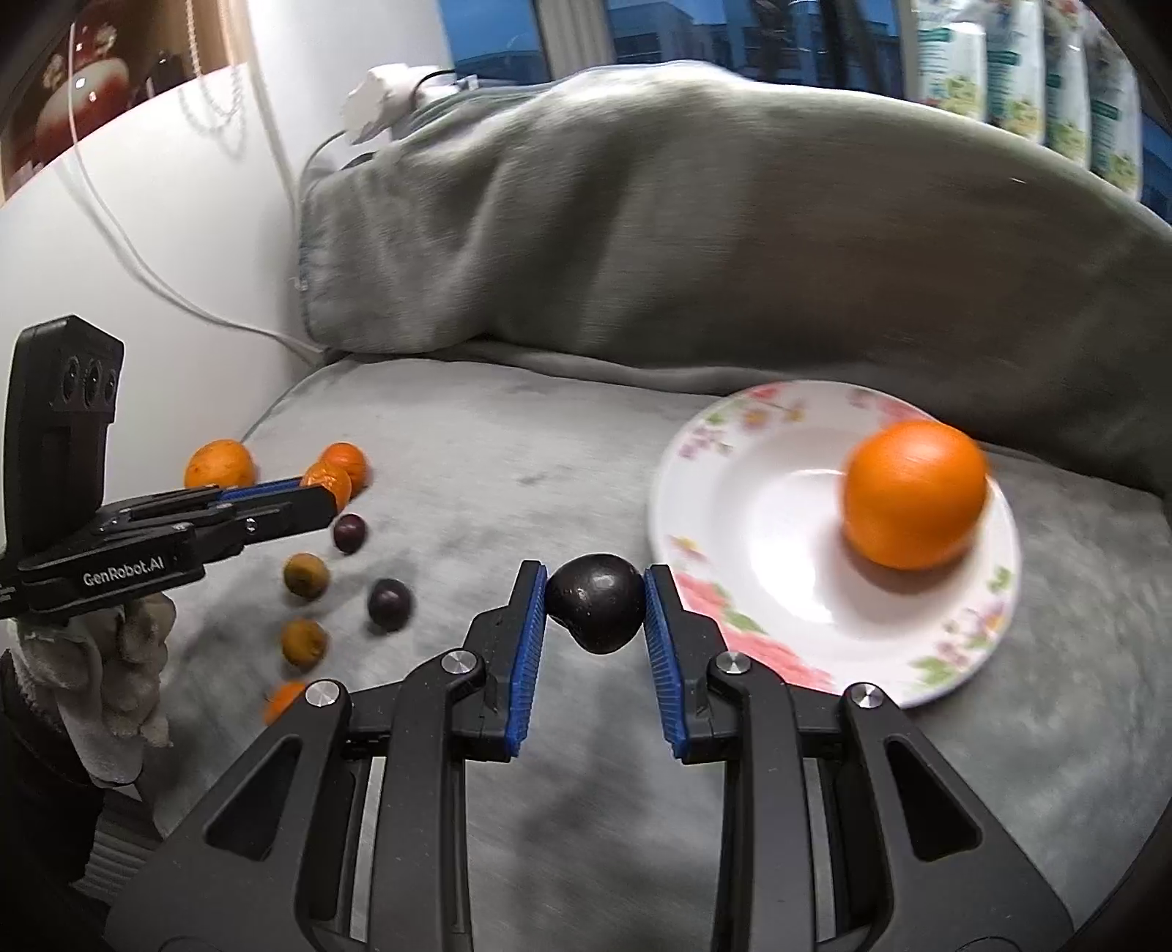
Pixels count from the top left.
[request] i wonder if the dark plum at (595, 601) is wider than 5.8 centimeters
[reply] Nope
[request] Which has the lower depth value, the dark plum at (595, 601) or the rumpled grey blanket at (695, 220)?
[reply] dark plum
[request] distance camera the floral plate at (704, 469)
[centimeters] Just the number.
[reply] 21
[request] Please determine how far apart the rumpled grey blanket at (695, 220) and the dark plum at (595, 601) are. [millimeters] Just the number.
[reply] 202
